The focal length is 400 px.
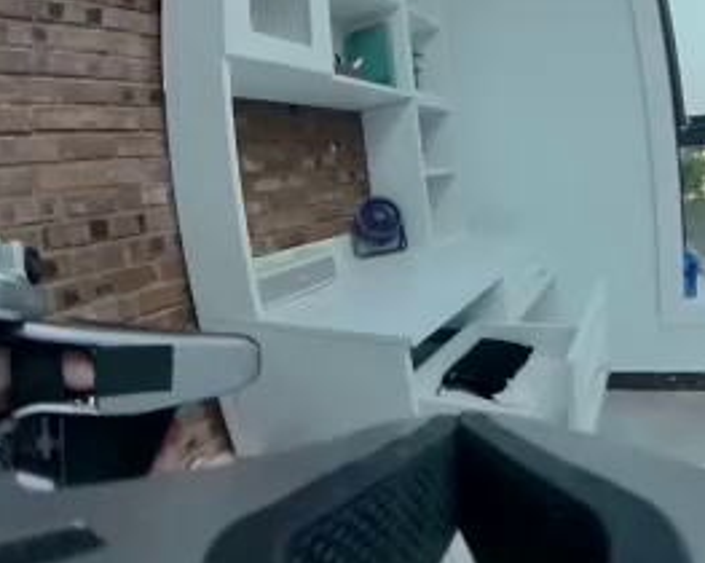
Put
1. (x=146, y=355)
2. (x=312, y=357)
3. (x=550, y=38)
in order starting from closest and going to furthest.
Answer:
(x=146, y=355) → (x=312, y=357) → (x=550, y=38)

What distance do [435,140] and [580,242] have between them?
27.40 inches

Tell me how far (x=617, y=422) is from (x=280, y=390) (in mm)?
1245

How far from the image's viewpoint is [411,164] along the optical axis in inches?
49.71

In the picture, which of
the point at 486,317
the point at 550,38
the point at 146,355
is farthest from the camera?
the point at 550,38

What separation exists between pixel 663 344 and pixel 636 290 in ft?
0.837

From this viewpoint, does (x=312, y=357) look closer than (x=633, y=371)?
Yes

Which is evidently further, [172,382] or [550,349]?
[550,349]

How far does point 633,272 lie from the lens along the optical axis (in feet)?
4.235

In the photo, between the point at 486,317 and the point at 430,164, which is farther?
the point at 430,164

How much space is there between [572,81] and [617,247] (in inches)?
26.30

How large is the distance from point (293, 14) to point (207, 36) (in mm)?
222

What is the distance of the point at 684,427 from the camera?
3.689 feet

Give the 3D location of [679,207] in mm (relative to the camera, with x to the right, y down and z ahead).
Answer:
(1154, -229, 1120)

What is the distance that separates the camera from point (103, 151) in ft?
2.702

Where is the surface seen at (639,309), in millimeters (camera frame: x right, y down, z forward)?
(1085, 150, 1318)

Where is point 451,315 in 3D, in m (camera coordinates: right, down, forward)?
(0.163, 0.059, 0.669)

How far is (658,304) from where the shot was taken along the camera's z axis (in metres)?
1.265

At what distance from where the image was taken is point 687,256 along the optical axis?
122.1cm

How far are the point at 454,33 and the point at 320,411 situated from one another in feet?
4.853

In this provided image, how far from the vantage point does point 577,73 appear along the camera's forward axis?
119.2cm

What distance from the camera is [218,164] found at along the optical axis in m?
0.768

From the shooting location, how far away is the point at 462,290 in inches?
31.31
